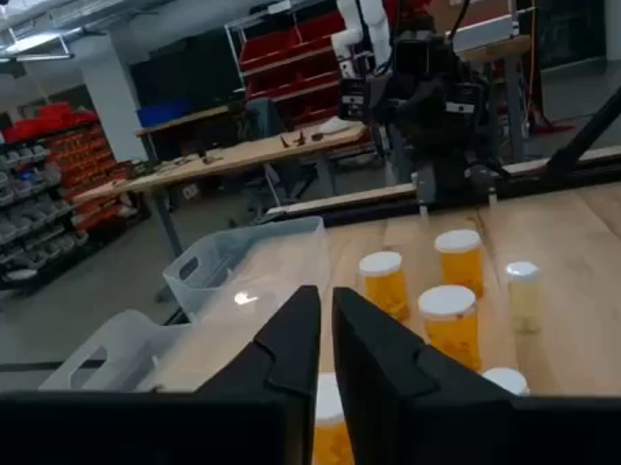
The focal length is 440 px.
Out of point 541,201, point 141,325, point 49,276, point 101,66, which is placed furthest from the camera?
point 101,66

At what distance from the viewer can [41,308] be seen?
3.217 m

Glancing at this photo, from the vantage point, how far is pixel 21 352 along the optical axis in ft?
8.552

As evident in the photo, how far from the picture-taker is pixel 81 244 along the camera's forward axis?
407.8 cm

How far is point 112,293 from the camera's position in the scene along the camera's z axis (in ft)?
10.308

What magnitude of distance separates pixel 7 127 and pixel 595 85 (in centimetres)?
565.5

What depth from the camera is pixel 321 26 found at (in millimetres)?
3831

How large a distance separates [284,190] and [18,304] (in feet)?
7.695

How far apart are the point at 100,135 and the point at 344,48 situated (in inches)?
136.42

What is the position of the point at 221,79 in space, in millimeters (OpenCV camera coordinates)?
(-921, -1581, 4535)

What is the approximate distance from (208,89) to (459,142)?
434.8 cm

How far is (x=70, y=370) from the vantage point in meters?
0.397

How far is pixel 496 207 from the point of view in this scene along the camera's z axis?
2.288ft

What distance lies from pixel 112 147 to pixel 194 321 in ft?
16.677

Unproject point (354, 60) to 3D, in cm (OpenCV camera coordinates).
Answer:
(23.3, -93.0, 240.0)

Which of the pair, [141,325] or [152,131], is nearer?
[141,325]

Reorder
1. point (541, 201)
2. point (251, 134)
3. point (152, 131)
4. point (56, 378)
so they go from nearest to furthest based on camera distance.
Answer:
point (56, 378)
point (541, 201)
point (251, 134)
point (152, 131)

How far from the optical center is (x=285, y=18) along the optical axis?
164.93 inches

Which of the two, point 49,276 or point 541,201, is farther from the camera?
point 49,276

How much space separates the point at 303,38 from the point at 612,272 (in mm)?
3884

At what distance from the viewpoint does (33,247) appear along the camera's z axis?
148.52 inches

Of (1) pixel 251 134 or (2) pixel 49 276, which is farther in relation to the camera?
(2) pixel 49 276

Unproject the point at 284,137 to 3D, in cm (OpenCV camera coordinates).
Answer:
(-15.9, -57.4, 265.6)
